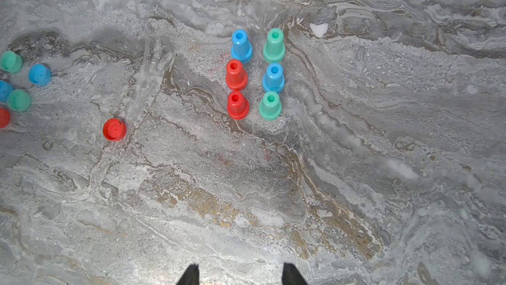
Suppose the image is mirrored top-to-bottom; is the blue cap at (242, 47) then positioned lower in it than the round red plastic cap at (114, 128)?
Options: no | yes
yes
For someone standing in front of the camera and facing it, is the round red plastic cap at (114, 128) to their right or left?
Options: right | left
right
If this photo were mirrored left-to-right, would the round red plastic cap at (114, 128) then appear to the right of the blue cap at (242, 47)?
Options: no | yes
yes
